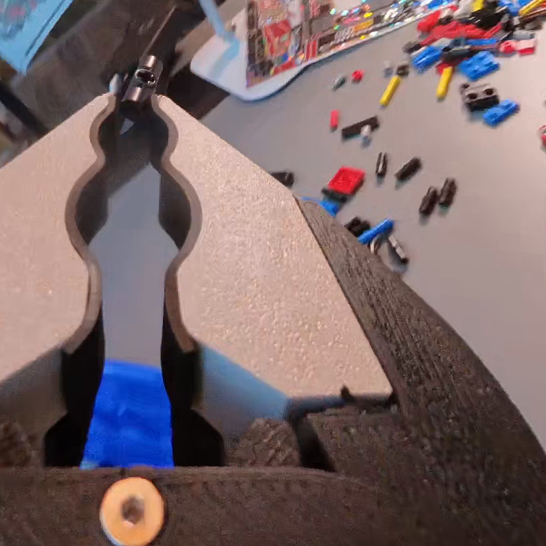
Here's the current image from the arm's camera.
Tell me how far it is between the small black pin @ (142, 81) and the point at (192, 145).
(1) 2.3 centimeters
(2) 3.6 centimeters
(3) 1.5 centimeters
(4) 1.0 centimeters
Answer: 2
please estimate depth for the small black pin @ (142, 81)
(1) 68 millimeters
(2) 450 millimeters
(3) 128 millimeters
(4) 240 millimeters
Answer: 3
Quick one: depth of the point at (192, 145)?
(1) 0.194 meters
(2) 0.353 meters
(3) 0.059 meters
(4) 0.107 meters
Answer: 4
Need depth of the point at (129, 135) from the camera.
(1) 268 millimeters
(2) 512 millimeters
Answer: 2
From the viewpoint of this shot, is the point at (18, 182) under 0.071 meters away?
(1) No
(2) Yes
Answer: 1
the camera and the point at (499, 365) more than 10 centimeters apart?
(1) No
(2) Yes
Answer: 2
